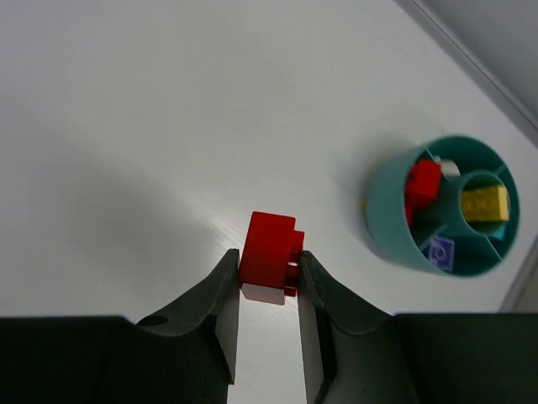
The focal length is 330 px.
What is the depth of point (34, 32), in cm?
32.5
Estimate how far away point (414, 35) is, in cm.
44.5
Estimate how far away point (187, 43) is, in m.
0.364
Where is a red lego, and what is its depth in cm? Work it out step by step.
Position in the image: (273, 244)
Edge pixels: (266, 286), (277, 215)
Apparent size = √((277 − 266)² + (286 − 215)²) = 72 px
Real size ≈ 3.1 cm
Distance = focal length × real size / apparent size = 330 × 3.1 / 72 = 14.2 cm
